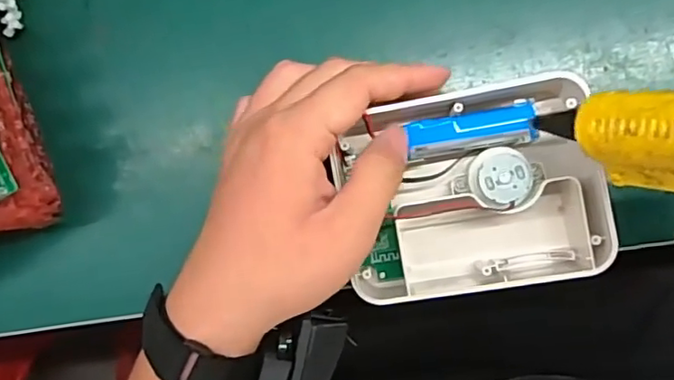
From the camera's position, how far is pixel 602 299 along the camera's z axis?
1.499 feet

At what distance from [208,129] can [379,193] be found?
0.417 ft

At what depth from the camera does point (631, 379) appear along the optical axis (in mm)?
453

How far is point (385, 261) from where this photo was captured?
0.320 meters

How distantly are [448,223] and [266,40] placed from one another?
14.9 cm

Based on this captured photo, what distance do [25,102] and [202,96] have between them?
11.3 cm

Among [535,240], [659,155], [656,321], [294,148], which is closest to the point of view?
[659,155]

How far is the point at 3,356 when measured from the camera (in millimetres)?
690

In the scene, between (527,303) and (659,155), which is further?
(527,303)

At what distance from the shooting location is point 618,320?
45.6 centimetres

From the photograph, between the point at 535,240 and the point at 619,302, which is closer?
the point at 535,240

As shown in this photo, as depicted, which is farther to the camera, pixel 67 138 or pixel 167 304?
pixel 67 138

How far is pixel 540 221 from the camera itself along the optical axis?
322 millimetres

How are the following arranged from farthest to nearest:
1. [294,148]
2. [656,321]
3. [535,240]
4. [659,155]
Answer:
1. [656,321]
2. [535,240]
3. [294,148]
4. [659,155]

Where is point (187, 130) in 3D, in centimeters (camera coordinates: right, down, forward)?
(-9.0, -3.5, 34.9)

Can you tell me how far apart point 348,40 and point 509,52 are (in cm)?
8.9

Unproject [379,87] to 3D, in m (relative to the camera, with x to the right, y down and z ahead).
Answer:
(0.020, -0.048, 0.280)

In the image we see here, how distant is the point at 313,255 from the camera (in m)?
0.266

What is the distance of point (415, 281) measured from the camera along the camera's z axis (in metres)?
0.326

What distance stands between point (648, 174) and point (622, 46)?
0.110 metres

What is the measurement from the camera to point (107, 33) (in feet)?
1.161

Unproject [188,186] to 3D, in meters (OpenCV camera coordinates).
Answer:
(-0.088, -0.002, 0.346)

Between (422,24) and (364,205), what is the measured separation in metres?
0.126
